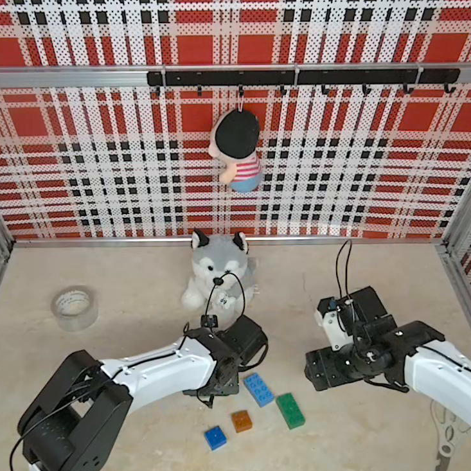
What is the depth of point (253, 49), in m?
0.902
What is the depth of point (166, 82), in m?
0.902
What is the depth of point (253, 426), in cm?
91.8
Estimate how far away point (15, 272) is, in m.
1.191
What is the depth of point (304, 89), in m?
0.964
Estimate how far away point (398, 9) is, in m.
0.845
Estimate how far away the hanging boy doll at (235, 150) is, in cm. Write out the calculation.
True size ≈ 16.9 cm
Opposite edges: (235, 109), (235, 192)
Apparent size = 192 - 109 = 83 px
Focal length ≈ 470 px
Distance from the camera = focal length · true size / apparent size = 470 · 16.9 / 83 = 95.7 cm
